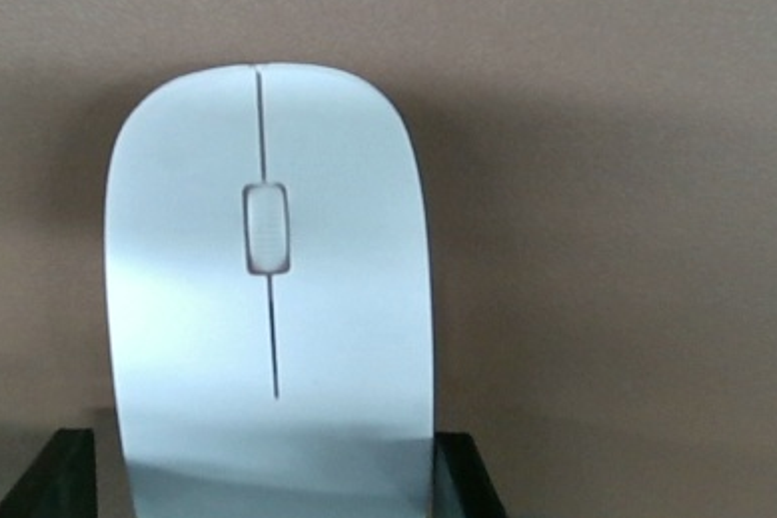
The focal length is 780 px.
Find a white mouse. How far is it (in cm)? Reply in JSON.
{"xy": [266, 325], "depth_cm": 13.8}
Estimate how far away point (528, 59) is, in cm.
15.1
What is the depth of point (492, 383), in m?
0.167
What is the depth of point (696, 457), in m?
0.175
